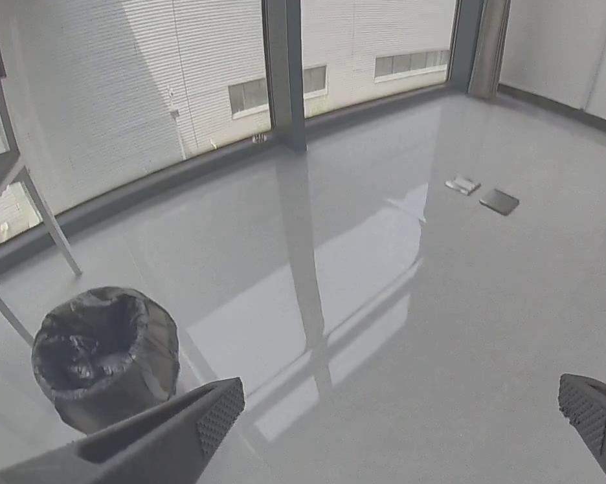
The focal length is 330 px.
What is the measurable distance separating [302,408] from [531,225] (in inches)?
37.04

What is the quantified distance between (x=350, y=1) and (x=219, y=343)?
155.8 centimetres

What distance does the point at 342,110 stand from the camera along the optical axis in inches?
65.34

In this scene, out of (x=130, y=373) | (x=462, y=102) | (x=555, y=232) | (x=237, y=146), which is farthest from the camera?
(x=462, y=102)

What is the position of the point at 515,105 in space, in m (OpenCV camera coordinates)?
(1.457, -0.968, 1.906)

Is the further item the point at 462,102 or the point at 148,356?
the point at 462,102

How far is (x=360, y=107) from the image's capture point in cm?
169.6

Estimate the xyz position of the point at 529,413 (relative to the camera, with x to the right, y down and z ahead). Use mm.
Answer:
(443, 372, 546)

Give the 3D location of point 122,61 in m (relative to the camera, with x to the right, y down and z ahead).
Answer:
(-0.662, -0.600, 1.053)

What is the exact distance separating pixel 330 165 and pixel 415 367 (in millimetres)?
916

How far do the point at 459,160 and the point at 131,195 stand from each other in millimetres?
1346

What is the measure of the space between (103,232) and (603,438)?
4.429 feet

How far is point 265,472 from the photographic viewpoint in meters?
0.57

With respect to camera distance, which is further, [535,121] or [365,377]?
[535,121]

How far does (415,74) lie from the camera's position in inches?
75.16

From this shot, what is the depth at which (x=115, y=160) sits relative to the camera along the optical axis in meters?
1.22

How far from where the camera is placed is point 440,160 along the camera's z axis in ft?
4.43

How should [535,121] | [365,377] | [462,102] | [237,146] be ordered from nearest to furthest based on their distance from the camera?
[365,377]
[237,146]
[535,121]
[462,102]

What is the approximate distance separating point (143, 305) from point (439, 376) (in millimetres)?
599

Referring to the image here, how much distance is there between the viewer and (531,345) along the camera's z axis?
0.66 m

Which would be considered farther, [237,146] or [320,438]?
[237,146]

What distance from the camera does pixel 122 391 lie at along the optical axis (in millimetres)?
486

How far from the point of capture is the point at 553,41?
1590mm
